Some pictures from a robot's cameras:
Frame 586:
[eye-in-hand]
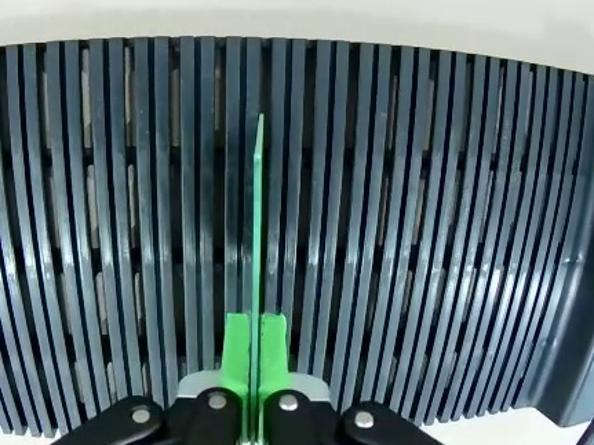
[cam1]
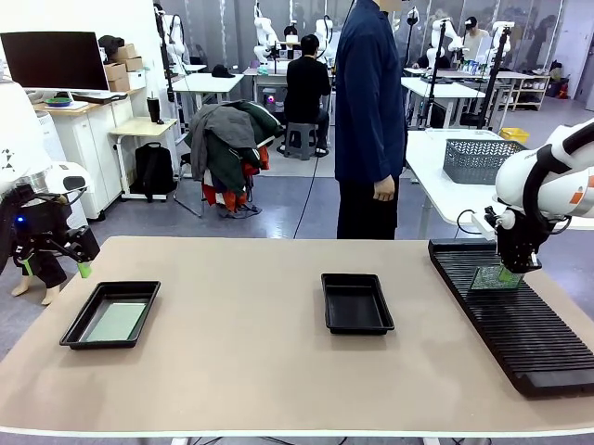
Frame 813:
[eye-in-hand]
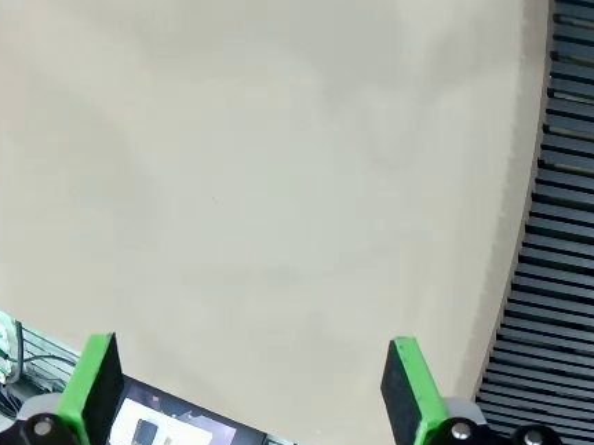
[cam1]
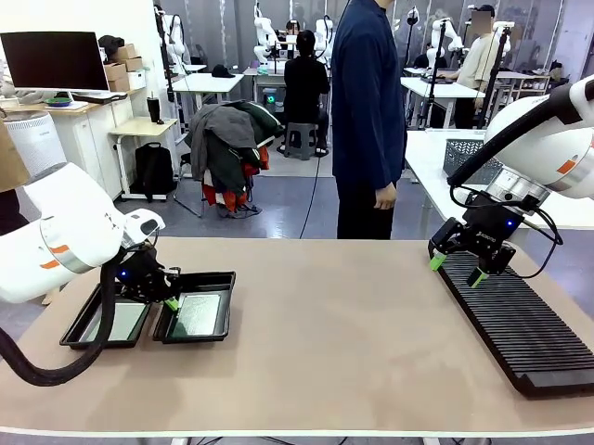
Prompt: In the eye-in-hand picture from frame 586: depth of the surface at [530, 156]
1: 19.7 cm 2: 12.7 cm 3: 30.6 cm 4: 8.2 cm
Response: 1

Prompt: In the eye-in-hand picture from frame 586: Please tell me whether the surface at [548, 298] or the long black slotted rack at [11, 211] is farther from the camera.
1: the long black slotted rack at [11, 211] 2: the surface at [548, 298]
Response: 2

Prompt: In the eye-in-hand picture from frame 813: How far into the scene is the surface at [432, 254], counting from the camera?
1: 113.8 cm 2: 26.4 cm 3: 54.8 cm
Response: 2

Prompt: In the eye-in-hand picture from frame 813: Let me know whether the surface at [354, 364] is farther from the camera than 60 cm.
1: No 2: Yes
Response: 1

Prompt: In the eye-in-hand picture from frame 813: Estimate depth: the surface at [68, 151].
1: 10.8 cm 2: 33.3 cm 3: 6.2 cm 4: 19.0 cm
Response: 2

